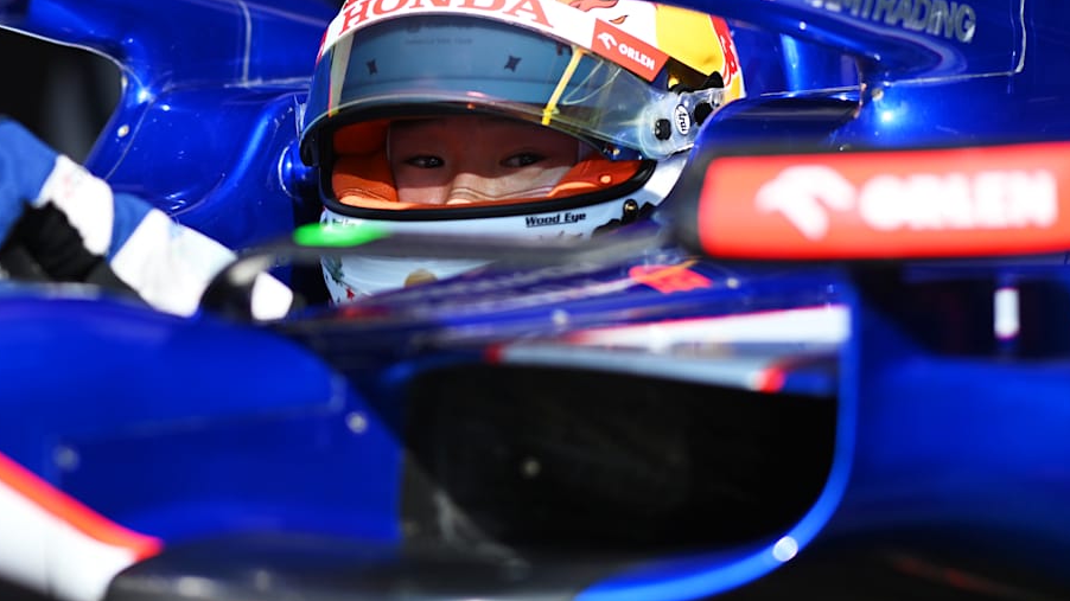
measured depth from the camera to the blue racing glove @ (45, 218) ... 1.78 meters
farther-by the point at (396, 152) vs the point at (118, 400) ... 0.57 meters
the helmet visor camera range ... 1.92 meters
